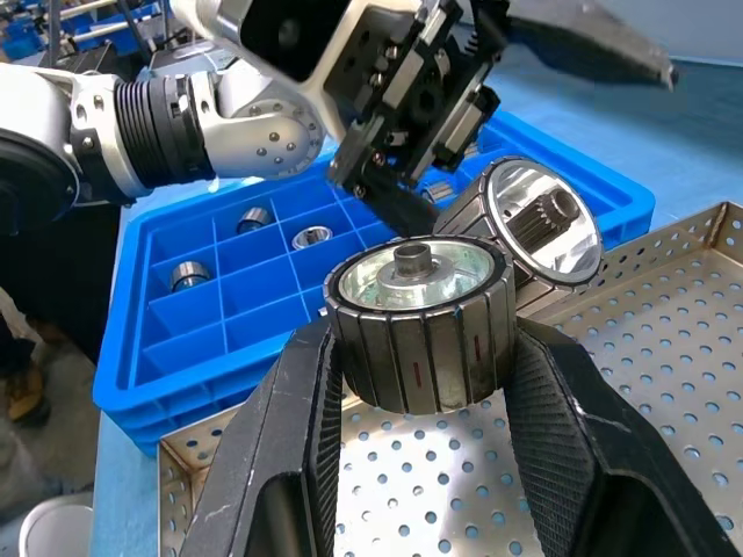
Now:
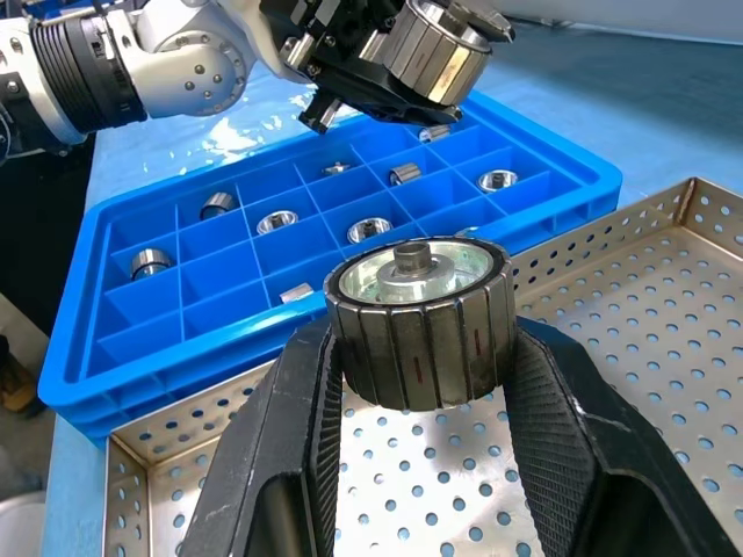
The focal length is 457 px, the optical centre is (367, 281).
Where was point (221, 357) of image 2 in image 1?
[265, 369]
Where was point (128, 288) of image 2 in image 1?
[169, 299]
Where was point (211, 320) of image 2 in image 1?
[251, 332]
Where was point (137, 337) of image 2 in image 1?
[181, 346]
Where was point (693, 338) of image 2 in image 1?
[728, 360]
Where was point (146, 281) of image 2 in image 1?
[187, 292]
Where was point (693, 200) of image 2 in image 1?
[725, 223]
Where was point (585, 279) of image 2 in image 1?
[617, 299]
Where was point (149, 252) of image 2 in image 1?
[188, 264]
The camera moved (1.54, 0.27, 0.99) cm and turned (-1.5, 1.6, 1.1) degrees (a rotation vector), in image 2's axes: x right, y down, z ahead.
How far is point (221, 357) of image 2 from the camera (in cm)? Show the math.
In image 1: (265, 369)
Lens distortion: small
Corrected for the turn = (265, 369) rotated by (1.5, -1.6, -1.1) degrees = (254, 359)
Disparity in x = 254 - 221 = 33 px
Pixels from centre = 254 - 367 = -113 px
Depth = (focal length × move right - pixels from centre × move ahead) / disparity = (457 × 1.54 - (-113) × 0.99) / 33 = (703.78 - (-111.87)) / 33 = 815.65 / 33 = 24.7 cm
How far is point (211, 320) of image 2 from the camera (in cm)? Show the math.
In image 1: (251, 332)
Lens distortion: small
Corrected for the turn = (251, 332) rotated by (1.5, -1.6, -1.1) degrees = (239, 323)
Disparity in x = 239 - 211 = 28 px
Pixels from centre = 239 - 367 = -128 px
Depth = (focal length × move right - pixels from centre × move ahead) / disparity = (457 × 1.54 - (-128) × 0.99) / 28 = (703.78 - (-126.72)) / 28 = 830.5 / 28 = 29.7 cm
